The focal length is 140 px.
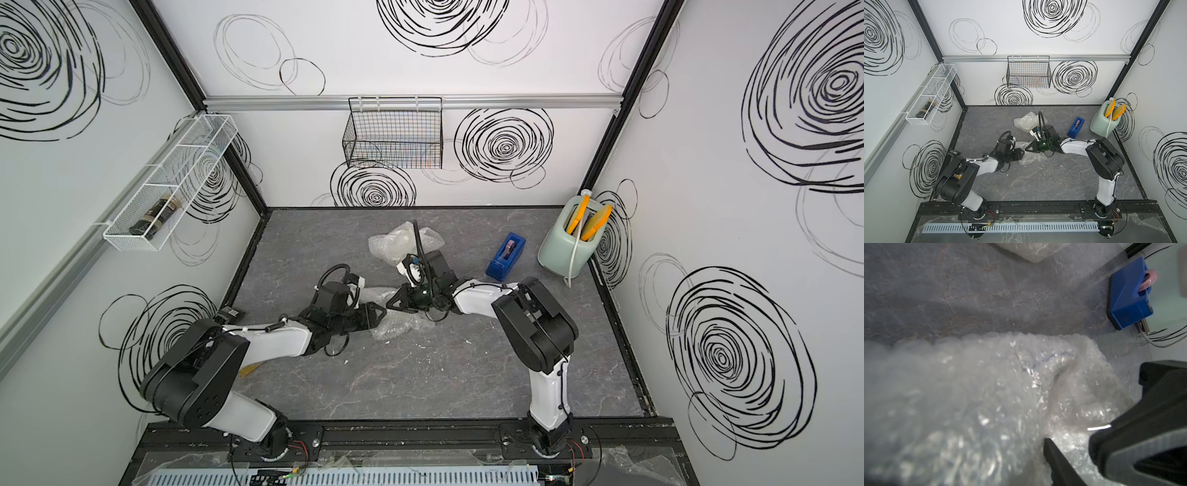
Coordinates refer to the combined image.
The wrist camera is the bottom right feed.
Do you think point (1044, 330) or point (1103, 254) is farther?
point (1103, 254)

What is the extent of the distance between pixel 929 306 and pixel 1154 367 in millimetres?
183

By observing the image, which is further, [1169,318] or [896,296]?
[1169,318]

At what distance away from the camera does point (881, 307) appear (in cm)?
8.0

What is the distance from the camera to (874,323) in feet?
0.253

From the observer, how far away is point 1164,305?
396 millimetres

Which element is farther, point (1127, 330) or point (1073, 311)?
point (1127, 330)

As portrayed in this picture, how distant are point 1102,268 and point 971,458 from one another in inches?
18.05

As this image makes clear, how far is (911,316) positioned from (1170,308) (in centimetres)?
55.7

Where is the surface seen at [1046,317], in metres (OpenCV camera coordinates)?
(0.027, -0.059, 0.190)

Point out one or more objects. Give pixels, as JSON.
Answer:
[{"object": "bubble wrap", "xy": [987, 390]}, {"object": "bowl", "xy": [1050, 358]}]

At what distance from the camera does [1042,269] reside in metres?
0.202

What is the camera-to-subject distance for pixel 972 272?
12.8cm

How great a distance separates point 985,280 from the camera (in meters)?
0.136

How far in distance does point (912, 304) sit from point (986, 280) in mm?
73

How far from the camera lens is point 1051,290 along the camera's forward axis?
20.7 centimetres

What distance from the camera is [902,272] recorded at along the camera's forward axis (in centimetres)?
9.1

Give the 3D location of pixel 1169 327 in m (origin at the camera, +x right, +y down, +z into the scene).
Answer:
(0.404, -0.098, 0.429)
